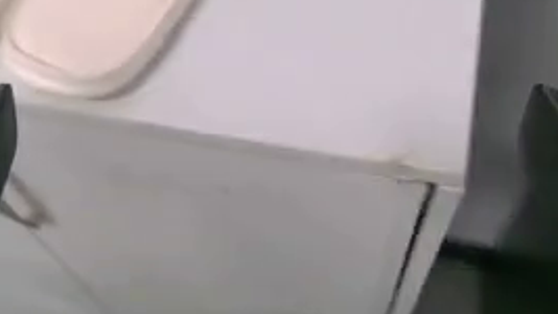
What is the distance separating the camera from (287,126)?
1.184ft

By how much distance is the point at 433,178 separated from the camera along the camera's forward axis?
14.22 inches

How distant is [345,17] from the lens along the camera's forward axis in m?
0.388

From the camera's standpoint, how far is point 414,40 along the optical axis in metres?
0.381

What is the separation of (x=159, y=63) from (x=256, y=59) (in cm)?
5.4

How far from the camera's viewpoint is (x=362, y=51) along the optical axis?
0.378 meters

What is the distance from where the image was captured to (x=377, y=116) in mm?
362

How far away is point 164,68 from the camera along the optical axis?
14.80 inches

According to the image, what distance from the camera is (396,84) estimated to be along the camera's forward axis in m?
0.369

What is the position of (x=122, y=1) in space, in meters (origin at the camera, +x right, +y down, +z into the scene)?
(-0.089, -0.088, 0.380)

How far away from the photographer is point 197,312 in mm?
696

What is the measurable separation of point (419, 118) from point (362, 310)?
9.54 inches

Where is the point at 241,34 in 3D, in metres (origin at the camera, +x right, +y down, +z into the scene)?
(-0.022, -0.069, 0.383)

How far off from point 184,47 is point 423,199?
0.156 metres

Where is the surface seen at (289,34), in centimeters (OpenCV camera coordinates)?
(0.5, -6.8, 38.3)
